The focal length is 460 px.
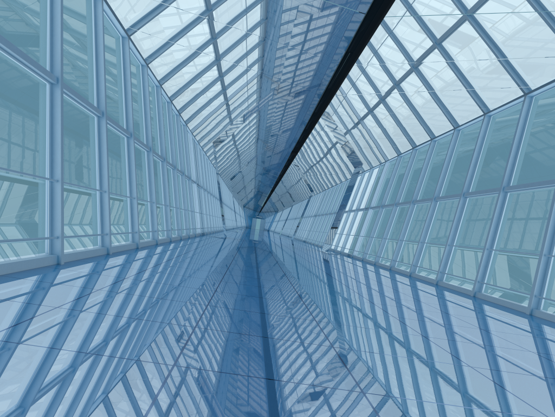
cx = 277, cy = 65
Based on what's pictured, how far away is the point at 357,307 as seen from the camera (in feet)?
18.0

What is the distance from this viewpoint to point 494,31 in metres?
6.82

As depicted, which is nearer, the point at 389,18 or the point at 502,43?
the point at 389,18

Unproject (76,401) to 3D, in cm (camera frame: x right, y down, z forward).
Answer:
(-80, 133, 182)

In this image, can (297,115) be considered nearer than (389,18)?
No

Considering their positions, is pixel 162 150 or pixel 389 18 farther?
pixel 162 150

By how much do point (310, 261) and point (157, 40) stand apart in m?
7.48

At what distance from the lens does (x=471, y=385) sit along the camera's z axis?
2.85m

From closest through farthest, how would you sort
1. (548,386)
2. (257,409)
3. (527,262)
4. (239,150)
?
(257,409) → (548,386) → (239,150) → (527,262)

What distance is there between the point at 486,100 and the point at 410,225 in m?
21.9

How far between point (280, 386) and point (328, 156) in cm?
1712

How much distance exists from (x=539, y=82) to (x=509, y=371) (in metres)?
7.72

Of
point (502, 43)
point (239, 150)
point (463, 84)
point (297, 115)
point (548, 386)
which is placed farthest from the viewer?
point (239, 150)

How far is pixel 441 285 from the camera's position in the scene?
1093 cm

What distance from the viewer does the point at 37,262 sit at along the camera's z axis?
16.4ft

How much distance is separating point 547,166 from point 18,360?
4030cm

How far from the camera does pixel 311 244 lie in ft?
109

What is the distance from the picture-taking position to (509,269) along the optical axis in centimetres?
3004

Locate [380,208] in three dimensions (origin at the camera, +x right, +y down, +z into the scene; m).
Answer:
(4.34, 6.04, 19.41)

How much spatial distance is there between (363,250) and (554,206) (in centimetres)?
2817

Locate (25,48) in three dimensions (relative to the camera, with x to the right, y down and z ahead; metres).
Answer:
(-19.70, -1.34, 35.90)

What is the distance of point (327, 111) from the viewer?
11160 mm

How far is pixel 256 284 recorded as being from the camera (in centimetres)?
621
